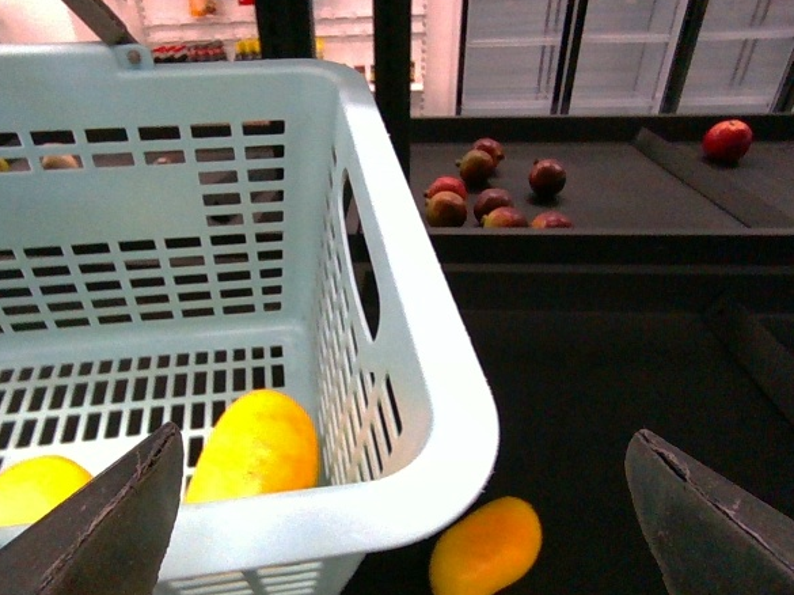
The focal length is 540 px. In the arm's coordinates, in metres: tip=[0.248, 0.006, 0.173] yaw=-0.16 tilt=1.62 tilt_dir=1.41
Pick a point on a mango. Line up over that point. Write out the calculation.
Mango: pixel (257, 446)
Where the gripper would land: (401, 552)
Offset right in the picture ≈ -0.060 m
Offset up in the picture ≈ 0.123 m
Picture right, in the arm's axes = (cos(yaw), sin(yaw)) = (cos(-0.16), sin(-0.16)) = (0.987, -0.159)
Picture up, in the arm's axes = (-sin(yaw), cos(yaw)) = (0.159, 0.987)
Move = offset right × picture right + offset up × picture up = -0.060 × (0.987, -0.159) + 0.123 × (0.159, 0.987) = (-0.040, 0.131) m
Goal = tip + move = (0.248, 0.006) + (-0.040, 0.131) = (0.208, 0.137) m
Distance to move = √((-0.040)² + 0.131²) = 0.137 m
Lined up to begin with (within 0.02 m)? 0.137 ≥ 0.02, so no
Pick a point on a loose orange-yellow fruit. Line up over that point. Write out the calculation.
Loose orange-yellow fruit: pixel (485, 554)
Where the gripper would land: (401, 552)
Offset right in the picture ≈ 0.075 m
Offset up in the picture ≈ 0.195 m
Picture right, in the arm's axes = (cos(yaw), sin(yaw)) = (cos(-0.16), sin(-0.16)) = (0.987, -0.159)
Picture up, in the arm's axes = (-sin(yaw), cos(yaw)) = (0.159, 0.987)
Move = offset right × picture right + offset up × picture up = 0.075 × (0.987, -0.159) + 0.195 × (0.159, 0.987) = (0.105, 0.181) m
Goal = tip + move = (0.248, 0.006) + (0.105, 0.181) = (0.353, 0.187) m
Distance to move = √(0.105² + 0.181²) = 0.209 m
Lined up to begin with (within 0.02 m)? 0.209 ≥ 0.02, so no
